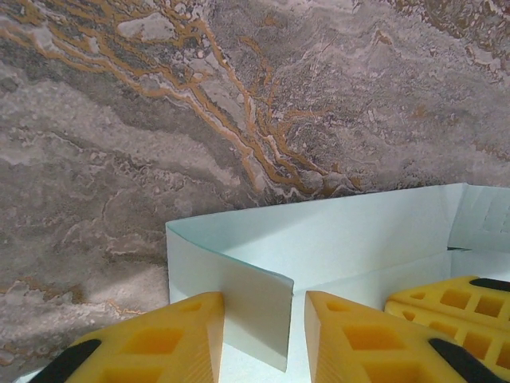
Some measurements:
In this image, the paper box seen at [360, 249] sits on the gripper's right.
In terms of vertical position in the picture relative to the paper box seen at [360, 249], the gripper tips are further down.
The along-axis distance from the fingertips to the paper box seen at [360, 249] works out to 5 cm.
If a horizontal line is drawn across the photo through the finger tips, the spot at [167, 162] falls above it.
